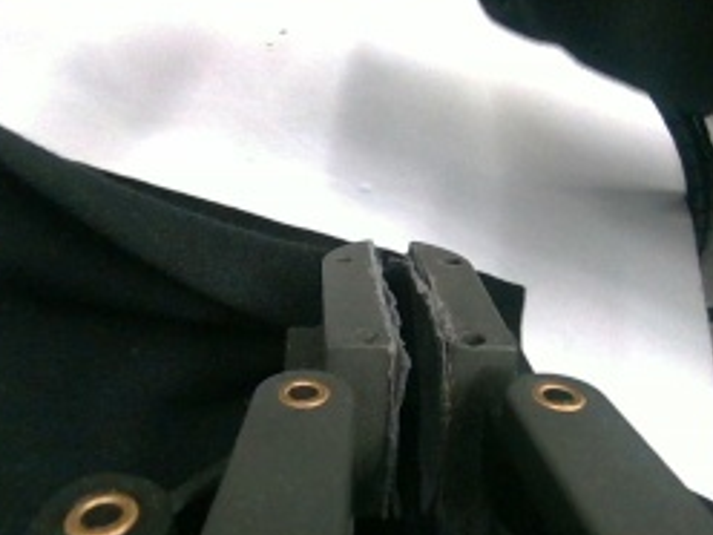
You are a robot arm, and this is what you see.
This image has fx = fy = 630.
How far back from the surface at x=260, y=453 is the surface at x=21, y=81 along the optical axis? No need to be exact. about 12 centimeters
How much farther from the viewer is the surface at x=38, y=271 than the surface at x=332, y=432? No need to be exact. about 8 centimeters
Measure the straight-line distance from the surface at x=378, y=478 to the surface at x=599, y=335. No need to be exact. about 13 centimeters
